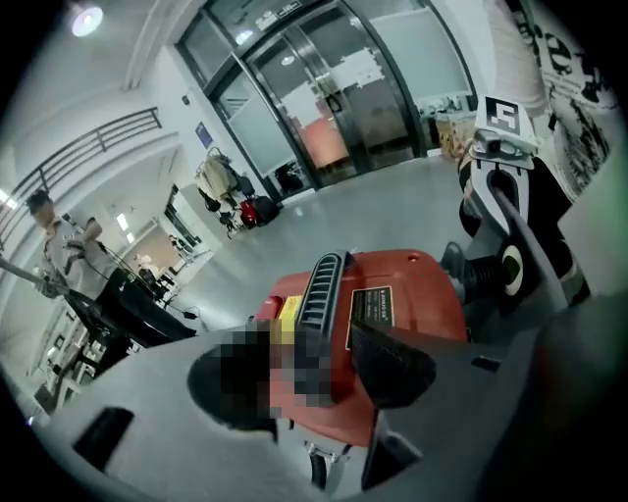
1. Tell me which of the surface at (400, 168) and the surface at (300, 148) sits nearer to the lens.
That's the surface at (400, 168).
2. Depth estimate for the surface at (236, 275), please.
1.47 m from the camera.
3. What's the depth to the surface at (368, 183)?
Somewhere near 1.66 m.
